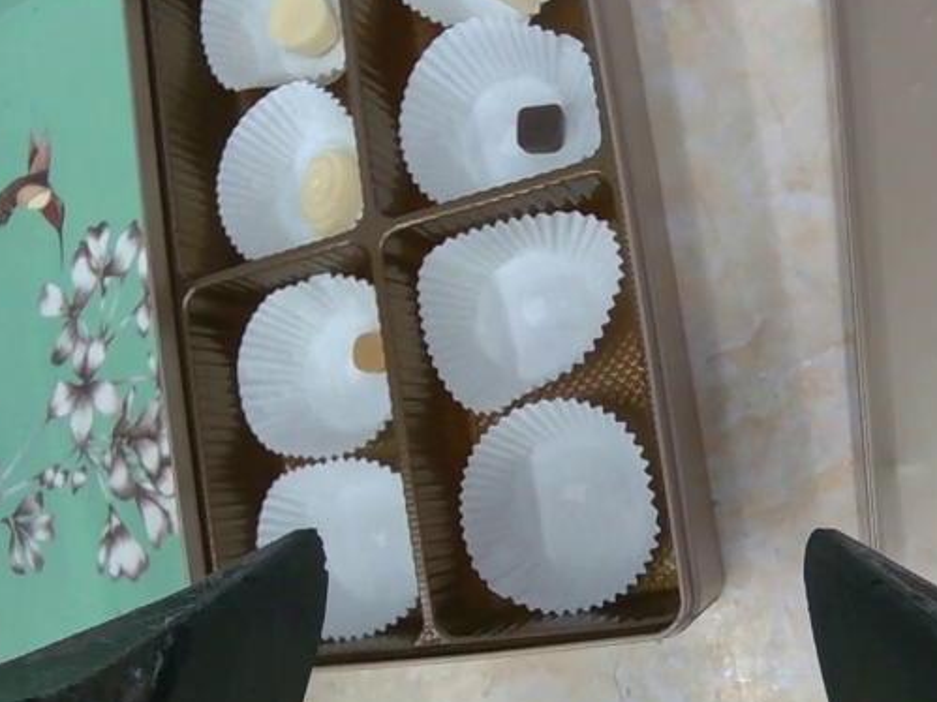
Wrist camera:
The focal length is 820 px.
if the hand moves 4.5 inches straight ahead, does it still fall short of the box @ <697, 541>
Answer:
no
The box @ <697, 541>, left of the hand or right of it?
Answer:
right
